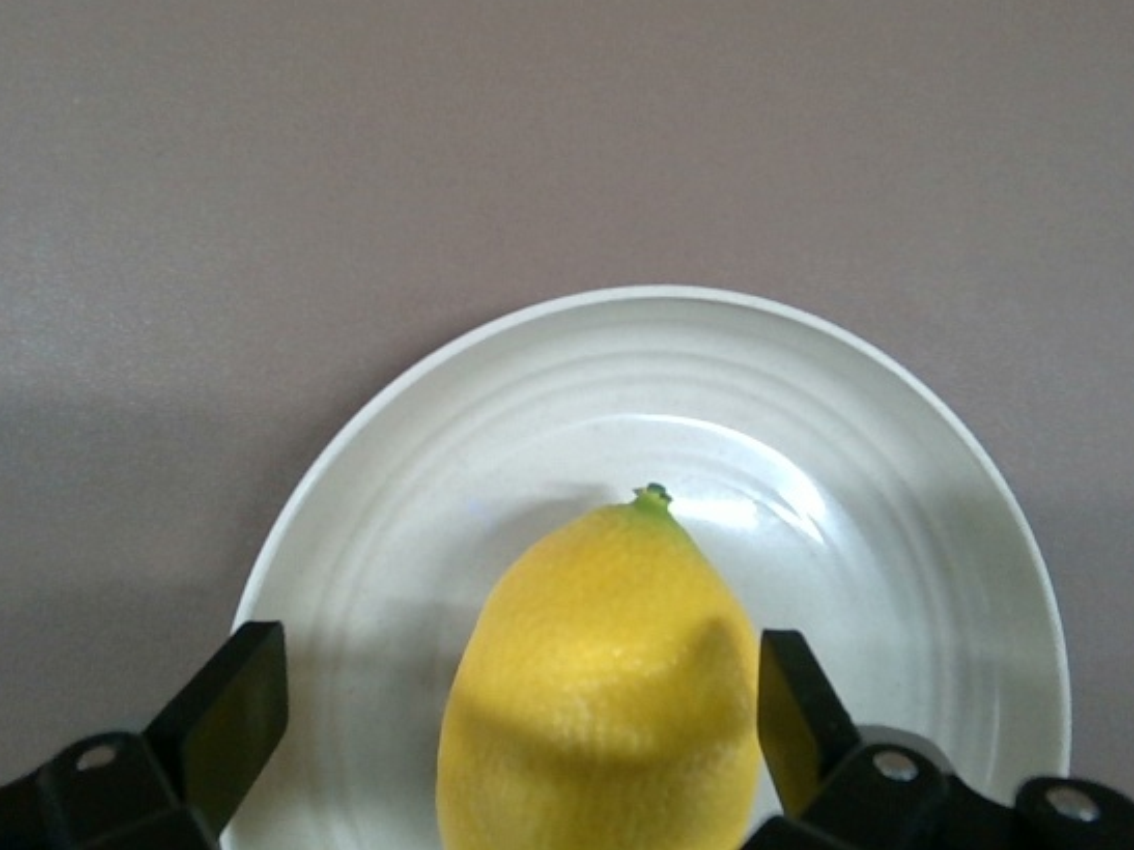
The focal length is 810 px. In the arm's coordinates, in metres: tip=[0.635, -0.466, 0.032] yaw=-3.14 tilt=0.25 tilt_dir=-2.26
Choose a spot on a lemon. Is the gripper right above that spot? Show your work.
Lemon: at (598, 732)
Going straight down, the gripper lands at: (524, 667)
Gap right in the image ≈ 0.009 m
Gap up in the image ≈ -0.003 m
Image right, in the arm's axes = (cos(yaw), sin(yaw)) = (cos(-3.14), sin(-3.14)) = (-1.000, -0.002)
Image up, in the arm's axes = (-sin(yaw), cos(yaw)) = (0.002, -1.000)
Move = gap right × image right + gap up × image up = 0.009 × (-1.000, -0.002) + (-0.003) × (0.002, -1.000) = (-0.009, 0.003) m
New position = tip + move = (0.635, -0.466) + (-0.009, 0.003) = (0.626, -0.463) m
Length of the move = √((-0.009)² + 0.003²) = 0.009 m
Lined up (within 0.02 m)? 0.009 < 0.02, so yes
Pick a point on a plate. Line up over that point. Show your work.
Plate: at (838, 494)
Going straight down, the gripper lands at: (524, 667)
Gap right in the image ≈ 0.083 m
Gap up in the image ≈ 0.032 m
Image right, in the arm's axes = (cos(yaw), sin(yaw)) = (cos(-3.14), sin(-3.14)) = (-1.000, -0.002)
Image up, in the arm's axes = (-sin(yaw), cos(yaw)) = (0.002, -1.000)
Move = gap right × image right + gap up × image up = 0.083 × (-1.000, -0.002) + 0.032 × (0.002, -1.000) = (-0.083, -0.032) m
New position = tip + move = (0.635, -0.466) + (-0.083, -0.032) = (0.552, -0.498) m
Length of the move = √((-0.083)² + (-0.032)²) = 0.089 m
Lined up before the move (within 0.02 m)? 0.089 ≥ 0.02, so no
